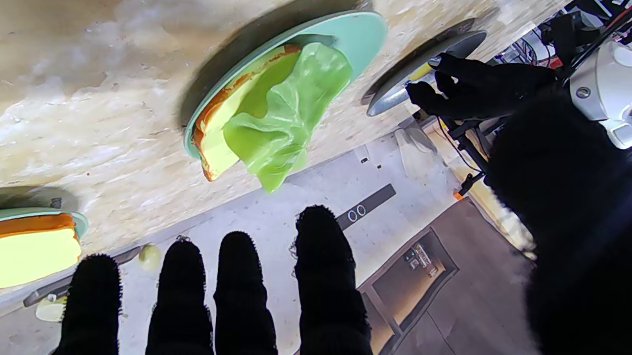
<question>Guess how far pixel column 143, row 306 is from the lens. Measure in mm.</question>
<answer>537 mm.</answer>
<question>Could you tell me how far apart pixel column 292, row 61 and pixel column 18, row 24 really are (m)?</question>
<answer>0.146 m.</answer>
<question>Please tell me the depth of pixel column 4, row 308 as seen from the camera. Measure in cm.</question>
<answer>40.7 cm.</answer>
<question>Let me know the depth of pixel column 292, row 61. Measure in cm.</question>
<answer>22.5 cm.</answer>
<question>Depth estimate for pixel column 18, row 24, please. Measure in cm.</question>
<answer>11.5 cm.</answer>
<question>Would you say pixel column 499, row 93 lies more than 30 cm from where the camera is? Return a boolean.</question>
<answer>True</answer>
